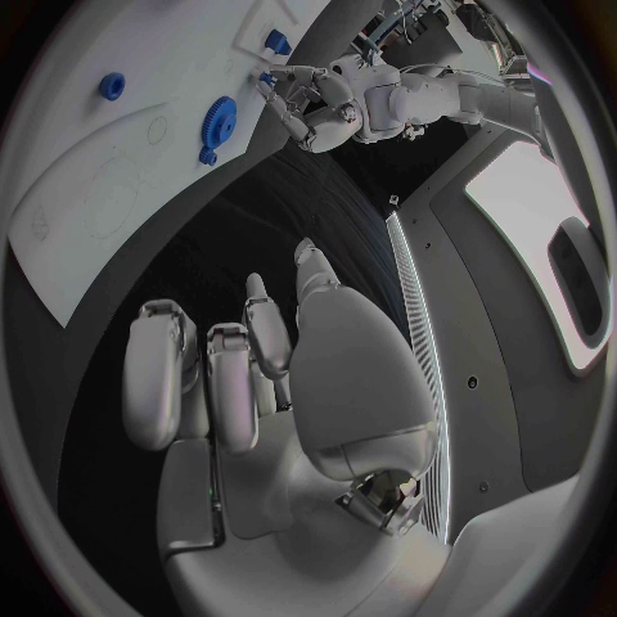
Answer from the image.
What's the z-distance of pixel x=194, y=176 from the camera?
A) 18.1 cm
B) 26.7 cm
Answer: A
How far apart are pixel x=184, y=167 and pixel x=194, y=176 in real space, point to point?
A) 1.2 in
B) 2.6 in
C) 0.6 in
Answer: A
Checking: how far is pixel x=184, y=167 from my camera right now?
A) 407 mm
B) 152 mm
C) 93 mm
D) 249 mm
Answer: B
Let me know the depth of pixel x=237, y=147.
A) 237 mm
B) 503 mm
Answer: A
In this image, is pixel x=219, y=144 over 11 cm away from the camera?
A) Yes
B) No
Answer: A
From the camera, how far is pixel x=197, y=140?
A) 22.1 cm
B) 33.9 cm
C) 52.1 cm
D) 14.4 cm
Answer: D
